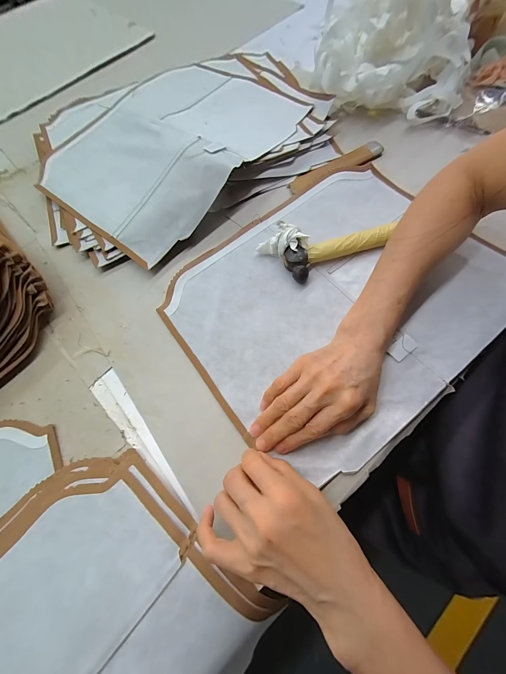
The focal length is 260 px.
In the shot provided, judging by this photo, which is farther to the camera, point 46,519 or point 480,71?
point 480,71

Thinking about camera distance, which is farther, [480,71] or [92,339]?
[480,71]

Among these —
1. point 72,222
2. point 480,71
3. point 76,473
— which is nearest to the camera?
point 76,473

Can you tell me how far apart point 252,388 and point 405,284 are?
0.654 feet

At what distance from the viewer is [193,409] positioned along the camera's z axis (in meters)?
0.29

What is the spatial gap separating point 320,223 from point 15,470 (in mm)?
483

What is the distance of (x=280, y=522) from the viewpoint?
0.18 metres

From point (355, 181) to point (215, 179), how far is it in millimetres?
217

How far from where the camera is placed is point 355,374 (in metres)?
0.24

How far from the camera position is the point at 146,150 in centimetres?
40.7

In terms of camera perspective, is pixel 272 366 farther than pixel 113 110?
No

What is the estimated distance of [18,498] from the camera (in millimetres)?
266

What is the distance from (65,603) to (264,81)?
0.76 meters

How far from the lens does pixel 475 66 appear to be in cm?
47.8

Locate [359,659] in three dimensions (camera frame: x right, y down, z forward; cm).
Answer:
(6.7, 20.5, 16.2)

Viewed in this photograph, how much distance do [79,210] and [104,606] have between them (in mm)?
479

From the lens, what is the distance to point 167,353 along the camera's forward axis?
1.033ft

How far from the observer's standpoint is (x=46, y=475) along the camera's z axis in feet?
0.89

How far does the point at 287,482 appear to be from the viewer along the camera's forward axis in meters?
0.20

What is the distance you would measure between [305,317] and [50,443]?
32.6 centimetres

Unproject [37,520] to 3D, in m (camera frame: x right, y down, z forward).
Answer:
(-0.206, 0.175, 0.245)

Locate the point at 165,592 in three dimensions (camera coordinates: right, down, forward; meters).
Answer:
(-0.074, 0.216, 0.217)

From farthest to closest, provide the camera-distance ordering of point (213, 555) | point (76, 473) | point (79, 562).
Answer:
point (76, 473), point (79, 562), point (213, 555)
